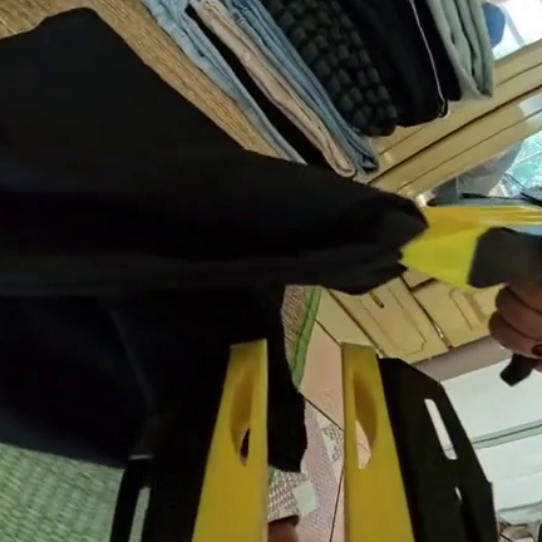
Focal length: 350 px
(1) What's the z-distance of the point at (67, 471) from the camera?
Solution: about 0.140 m
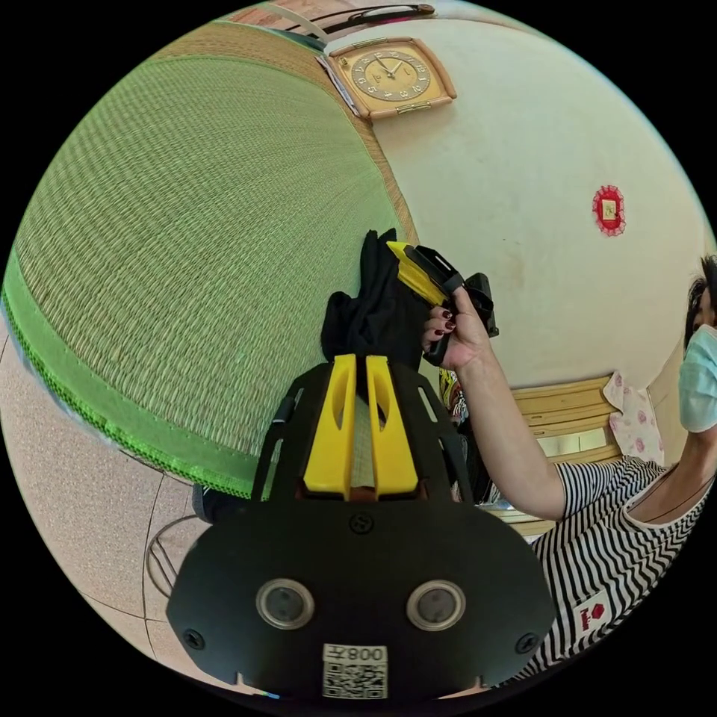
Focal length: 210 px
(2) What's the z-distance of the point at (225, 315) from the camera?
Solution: about 0.105 m
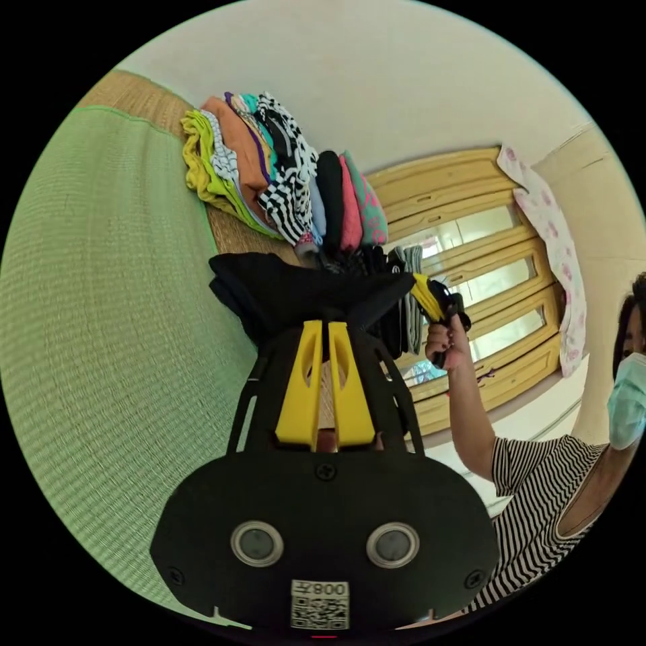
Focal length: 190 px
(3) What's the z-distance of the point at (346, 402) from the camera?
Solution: about 0.074 m
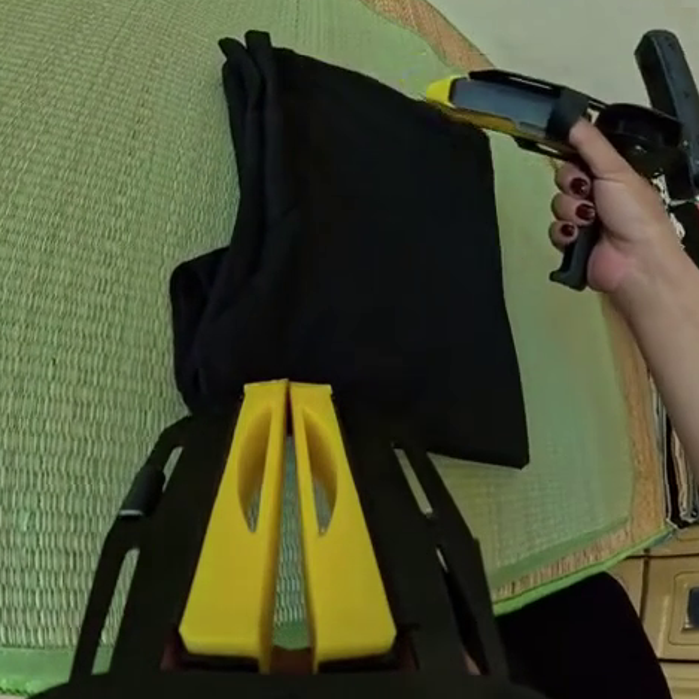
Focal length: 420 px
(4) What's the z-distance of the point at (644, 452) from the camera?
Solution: about 0.804 m
